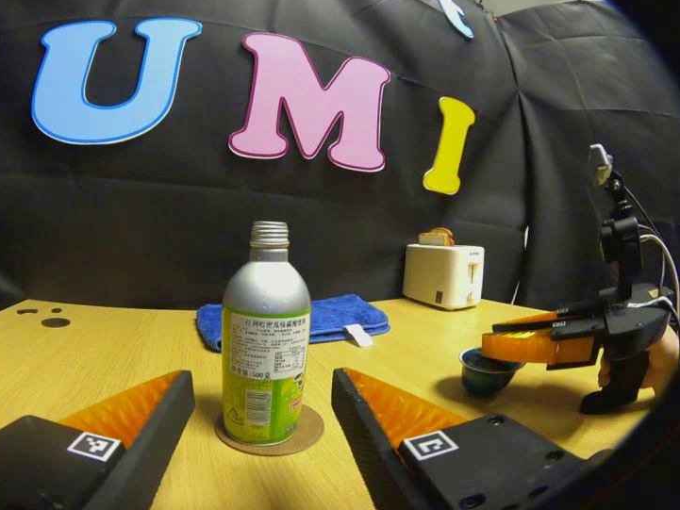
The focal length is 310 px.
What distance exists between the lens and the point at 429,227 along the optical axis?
2.749 ft

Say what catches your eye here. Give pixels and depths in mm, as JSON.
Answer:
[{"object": "white toaster", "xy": [442, 275], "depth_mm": 770}, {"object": "dark teacup", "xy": [478, 374], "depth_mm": 267}, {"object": "round coaster", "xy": [310, 435], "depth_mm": 213}, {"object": "wooden table", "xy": [37, 363], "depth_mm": 196}, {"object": "folded blue towel", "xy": [320, 318], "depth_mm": 509}]

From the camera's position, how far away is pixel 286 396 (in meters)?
0.194

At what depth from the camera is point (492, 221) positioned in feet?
3.248

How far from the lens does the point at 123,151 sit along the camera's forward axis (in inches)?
15.93

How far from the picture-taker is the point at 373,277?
775 millimetres

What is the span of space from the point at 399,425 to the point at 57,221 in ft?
2.015

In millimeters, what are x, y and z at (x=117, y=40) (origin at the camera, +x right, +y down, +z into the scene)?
(-390, -472, 317)

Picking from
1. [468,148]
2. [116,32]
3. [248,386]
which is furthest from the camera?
[468,148]

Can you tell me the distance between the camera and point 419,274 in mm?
830

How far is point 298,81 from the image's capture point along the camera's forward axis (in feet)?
1.755

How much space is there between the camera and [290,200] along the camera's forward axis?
60.0 cm

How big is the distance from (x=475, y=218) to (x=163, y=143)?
91.8 cm

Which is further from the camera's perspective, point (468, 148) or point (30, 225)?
point (468, 148)

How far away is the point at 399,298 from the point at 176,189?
2.154 feet

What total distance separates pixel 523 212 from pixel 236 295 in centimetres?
125.7

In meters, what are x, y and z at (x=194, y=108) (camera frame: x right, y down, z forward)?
(-0.251, -0.304, 0.450)

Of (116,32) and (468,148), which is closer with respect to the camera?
(116,32)
